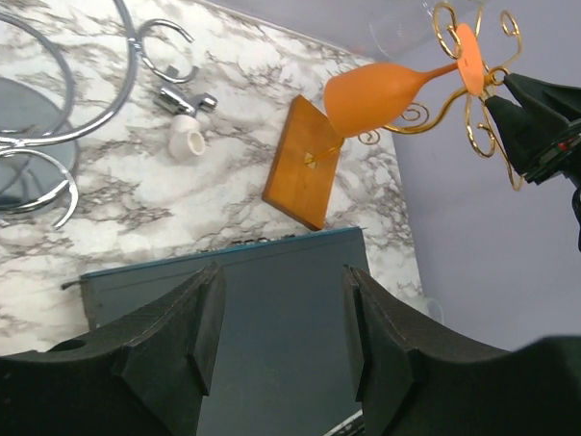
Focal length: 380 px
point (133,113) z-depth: 49.0 centimeters
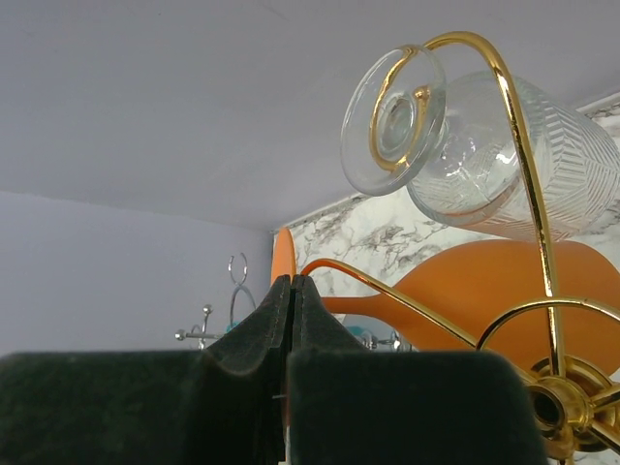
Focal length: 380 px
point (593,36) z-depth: 32.6 centimeters
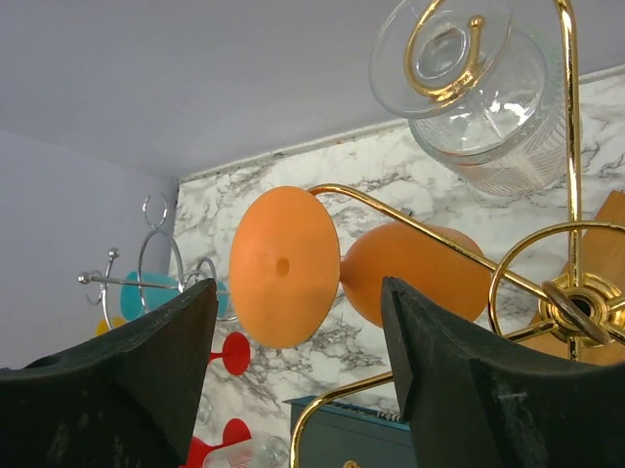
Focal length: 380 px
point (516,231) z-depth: 43.0 centimeters
